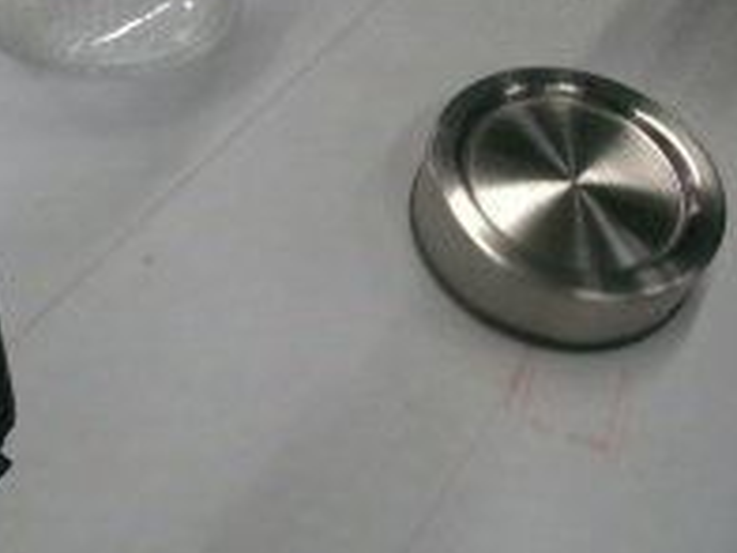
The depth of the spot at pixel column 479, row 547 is 6.2 inches.
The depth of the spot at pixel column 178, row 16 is 9.3 inches.
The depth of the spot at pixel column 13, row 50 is 8.6 inches.
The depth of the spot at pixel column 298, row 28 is 9.4 inches.
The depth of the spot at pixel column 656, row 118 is 8.2 inches.
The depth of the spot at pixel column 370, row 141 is 8.5 inches.
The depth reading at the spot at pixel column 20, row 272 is 7.1 inches.
